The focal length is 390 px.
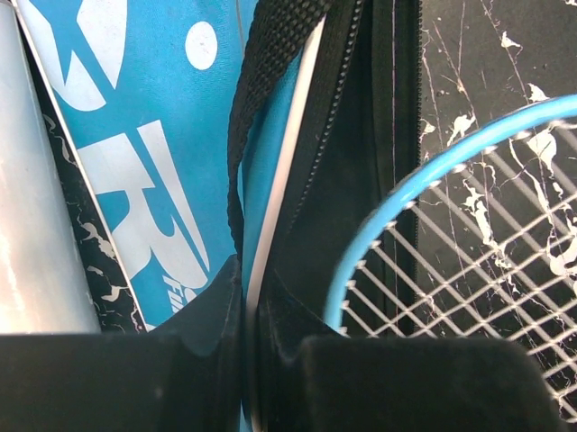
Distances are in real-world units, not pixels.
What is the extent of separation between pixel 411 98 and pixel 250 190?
150mm

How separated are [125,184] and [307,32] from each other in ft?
0.561

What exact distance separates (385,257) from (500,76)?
12.1 centimetres

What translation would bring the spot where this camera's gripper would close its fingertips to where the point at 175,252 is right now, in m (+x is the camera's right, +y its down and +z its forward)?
(-0.056, 0.004, 0.090)

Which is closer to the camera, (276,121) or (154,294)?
(276,121)

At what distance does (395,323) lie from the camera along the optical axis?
268mm

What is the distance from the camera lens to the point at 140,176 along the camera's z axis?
222 millimetres

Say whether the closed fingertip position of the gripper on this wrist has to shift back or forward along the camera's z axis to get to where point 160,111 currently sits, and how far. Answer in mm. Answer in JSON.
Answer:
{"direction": "forward", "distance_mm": 61}

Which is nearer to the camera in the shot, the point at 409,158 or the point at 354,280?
the point at 409,158

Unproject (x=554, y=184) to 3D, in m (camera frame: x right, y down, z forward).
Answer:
(0.156, -0.019, 0.241)

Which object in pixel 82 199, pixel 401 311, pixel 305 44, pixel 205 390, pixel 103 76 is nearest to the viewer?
pixel 205 390

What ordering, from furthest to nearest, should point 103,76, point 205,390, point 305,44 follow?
point 103,76, point 305,44, point 205,390

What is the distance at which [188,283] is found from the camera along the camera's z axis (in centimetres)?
24.7

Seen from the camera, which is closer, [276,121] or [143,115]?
[276,121]

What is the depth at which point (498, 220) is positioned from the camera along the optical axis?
0.812 ft

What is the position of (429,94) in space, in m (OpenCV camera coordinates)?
(0.078, -0.068, 0.226)

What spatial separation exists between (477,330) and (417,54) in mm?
182

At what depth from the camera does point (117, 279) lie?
0.258 meters

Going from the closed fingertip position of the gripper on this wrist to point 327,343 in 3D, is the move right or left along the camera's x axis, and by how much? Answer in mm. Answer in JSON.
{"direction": "right", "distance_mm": 18}

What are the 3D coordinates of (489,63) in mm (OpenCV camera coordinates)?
(109, -83, 222)

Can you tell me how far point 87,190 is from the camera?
0.775 feet

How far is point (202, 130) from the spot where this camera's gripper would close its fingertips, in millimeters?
98

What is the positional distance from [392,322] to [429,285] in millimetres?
35

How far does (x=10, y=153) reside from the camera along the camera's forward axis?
0.619ft

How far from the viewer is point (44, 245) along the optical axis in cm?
20.1

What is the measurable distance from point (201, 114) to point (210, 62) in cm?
2.7

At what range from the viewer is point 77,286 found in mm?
219
